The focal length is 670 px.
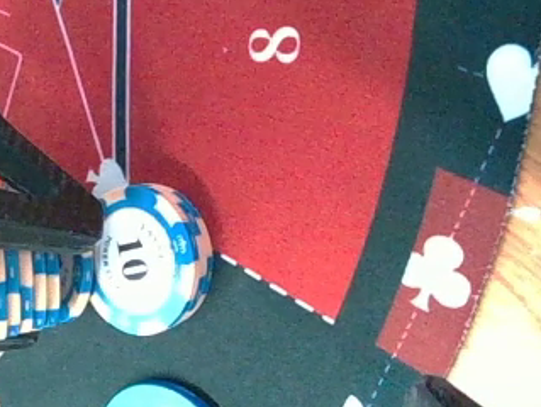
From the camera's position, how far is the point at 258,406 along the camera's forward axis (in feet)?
0.561

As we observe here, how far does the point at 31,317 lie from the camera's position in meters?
0.160

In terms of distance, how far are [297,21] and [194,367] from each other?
0.307 ft

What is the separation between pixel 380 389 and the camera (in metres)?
0.156

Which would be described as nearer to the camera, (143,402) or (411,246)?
(411,246)

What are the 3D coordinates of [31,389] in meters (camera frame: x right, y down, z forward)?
(-0.078, 0.061, 0.211)

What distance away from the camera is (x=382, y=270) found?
15.4cm

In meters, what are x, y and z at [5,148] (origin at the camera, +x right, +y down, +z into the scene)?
(-0.065, -0.013, 0.156)

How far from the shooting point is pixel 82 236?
157 millimetres

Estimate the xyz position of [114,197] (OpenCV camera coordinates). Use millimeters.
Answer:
(-42, -2, 176)

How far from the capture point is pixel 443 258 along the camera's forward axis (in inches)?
5.81

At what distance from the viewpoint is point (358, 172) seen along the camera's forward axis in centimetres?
15.5

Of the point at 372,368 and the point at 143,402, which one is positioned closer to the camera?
the point at 372,368

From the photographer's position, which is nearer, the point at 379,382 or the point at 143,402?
the point at 379,382

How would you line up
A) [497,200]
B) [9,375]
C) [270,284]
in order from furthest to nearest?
1. [9,375]
2. [270,284]
3. [497,200]

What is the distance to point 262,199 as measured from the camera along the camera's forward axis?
16.7cm

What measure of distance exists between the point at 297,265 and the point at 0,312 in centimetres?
7.3

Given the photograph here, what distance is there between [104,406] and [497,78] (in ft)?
0.457

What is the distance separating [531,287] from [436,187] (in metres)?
0.027

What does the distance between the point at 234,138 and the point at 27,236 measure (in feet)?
0.187

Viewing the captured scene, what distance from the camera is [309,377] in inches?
6.45

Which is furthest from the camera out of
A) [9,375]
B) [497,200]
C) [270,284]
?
[9,375]

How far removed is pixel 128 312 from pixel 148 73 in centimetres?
6.6
